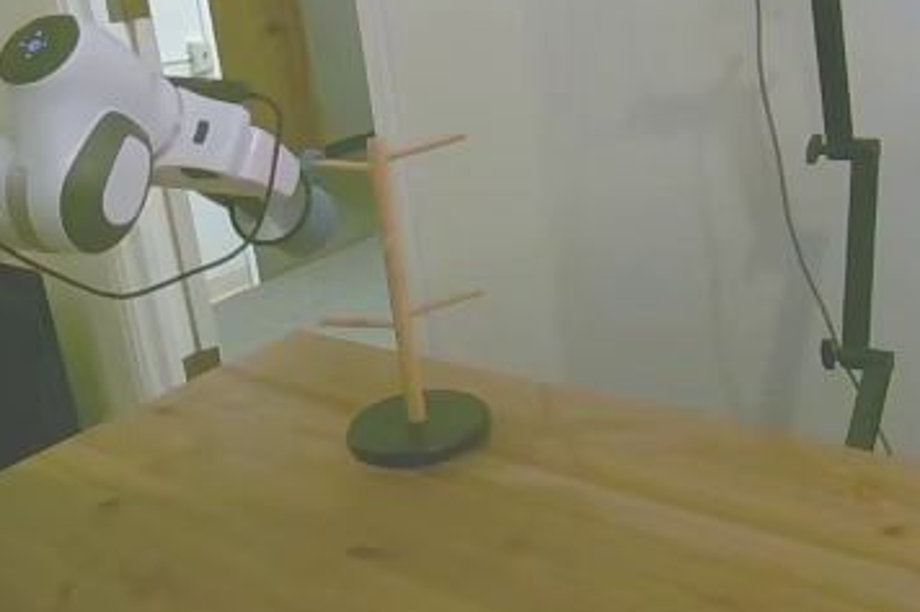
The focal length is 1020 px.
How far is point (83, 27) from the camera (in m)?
0.771
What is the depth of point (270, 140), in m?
0.898
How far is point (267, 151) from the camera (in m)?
0.895
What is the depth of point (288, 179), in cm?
92.3
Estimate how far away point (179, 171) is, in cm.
86.8
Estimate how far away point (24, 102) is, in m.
0.746
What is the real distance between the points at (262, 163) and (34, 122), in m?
0.202
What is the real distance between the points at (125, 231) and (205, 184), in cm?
17.5
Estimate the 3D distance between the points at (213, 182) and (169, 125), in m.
0.101
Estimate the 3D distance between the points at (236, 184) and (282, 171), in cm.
4.9
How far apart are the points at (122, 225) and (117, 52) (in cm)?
13.5
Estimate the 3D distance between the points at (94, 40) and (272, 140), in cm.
18.6
